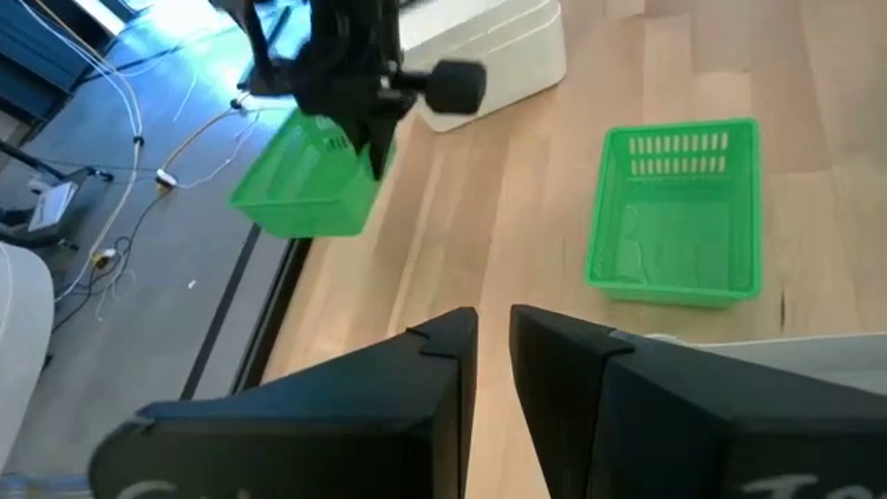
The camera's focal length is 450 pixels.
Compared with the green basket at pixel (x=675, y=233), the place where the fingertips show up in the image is lower.
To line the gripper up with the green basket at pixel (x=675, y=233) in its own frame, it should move 17 cm to the right and 5 cm down.
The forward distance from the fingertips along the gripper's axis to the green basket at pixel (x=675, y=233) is 25 cm.
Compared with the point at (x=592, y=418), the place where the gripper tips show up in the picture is higher.
